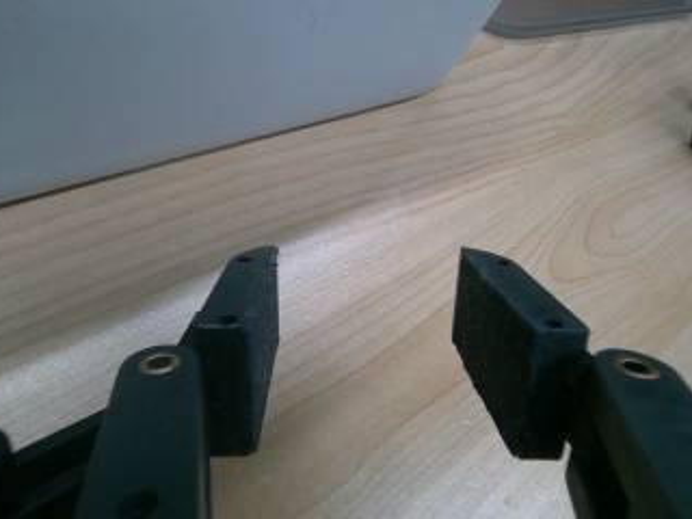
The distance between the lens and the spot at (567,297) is 18.3 cm.
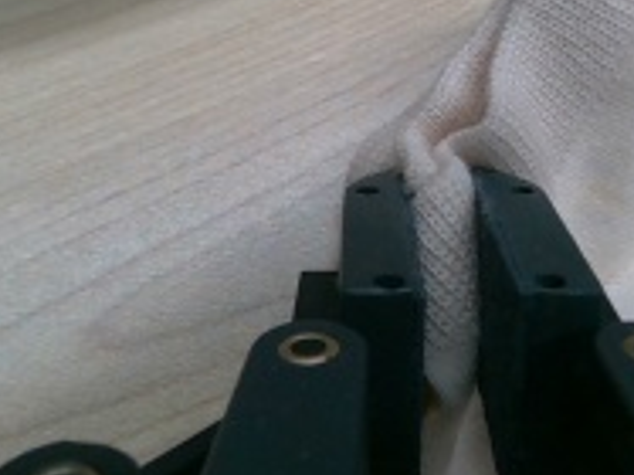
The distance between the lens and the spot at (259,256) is 11.6 cm.
